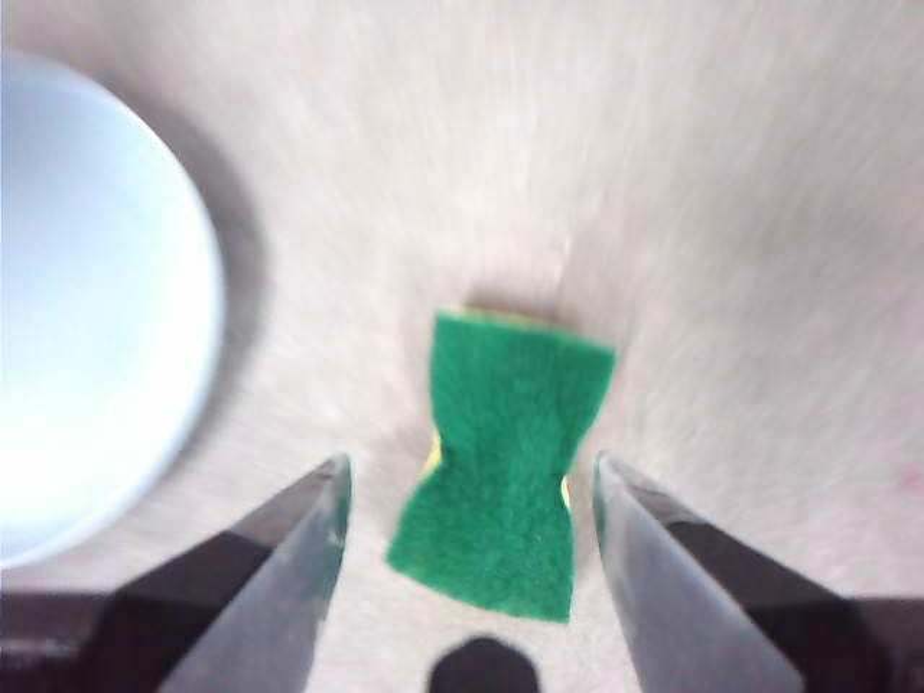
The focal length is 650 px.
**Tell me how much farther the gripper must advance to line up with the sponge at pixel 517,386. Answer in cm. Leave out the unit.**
10.4

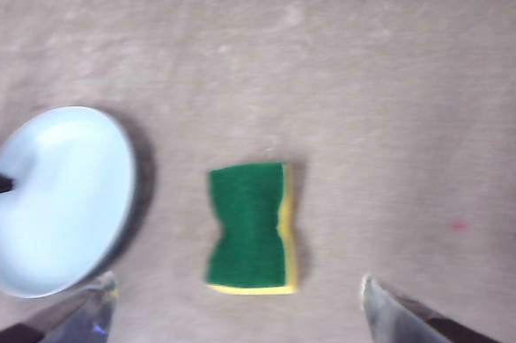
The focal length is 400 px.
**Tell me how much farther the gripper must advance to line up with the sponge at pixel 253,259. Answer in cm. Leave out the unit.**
16.2

